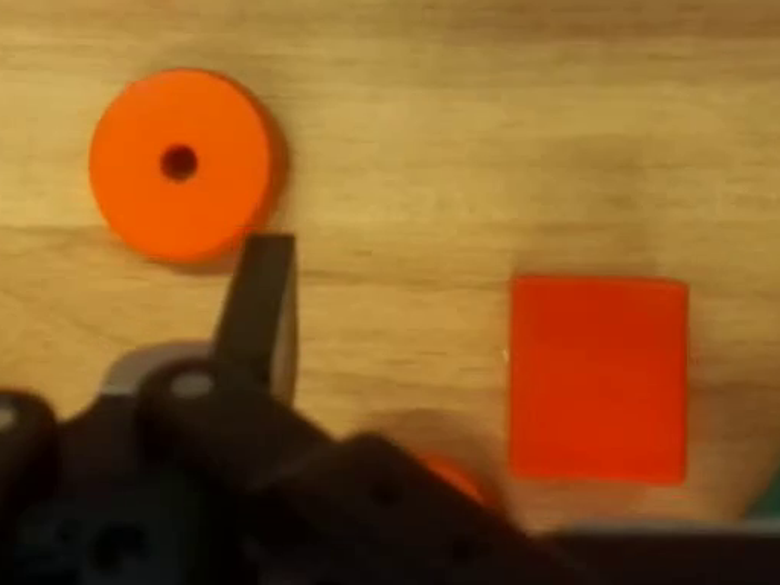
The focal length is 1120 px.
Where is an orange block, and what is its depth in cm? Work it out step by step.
Pixel: (599, 375)
Endpoints: (596, 478), (599, 277)
Apparent span = sqrt((599 - 596)^2 + (478 - 277)^2) = 201 px
Actual span ≈ 3.2 cm
Depth = focal length * actual span / apparent span = 1120 * 3.2 / 201 = 17.8 cm
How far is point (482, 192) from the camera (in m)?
0.215
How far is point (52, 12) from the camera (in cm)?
22.7
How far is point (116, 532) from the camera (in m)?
0.113
